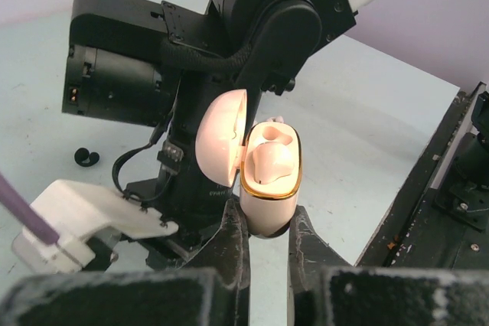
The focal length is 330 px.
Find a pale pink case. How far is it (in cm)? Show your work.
Location: (266, 156)
Edges: (210, 104), (295, 208)
Apparent size = √((295 - 210)² + (208 - 104)²) = 134 px
Actual size ≈ 5.0 cm
Distance from the camera = focal length × actual size / apparent size = 330 × 5.0 / 134 = 12.3 cm
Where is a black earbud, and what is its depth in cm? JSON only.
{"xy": [86, 158], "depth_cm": 40.3}
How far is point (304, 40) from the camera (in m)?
0.17
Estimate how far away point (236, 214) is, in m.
0.12
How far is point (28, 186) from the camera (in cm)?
36.8
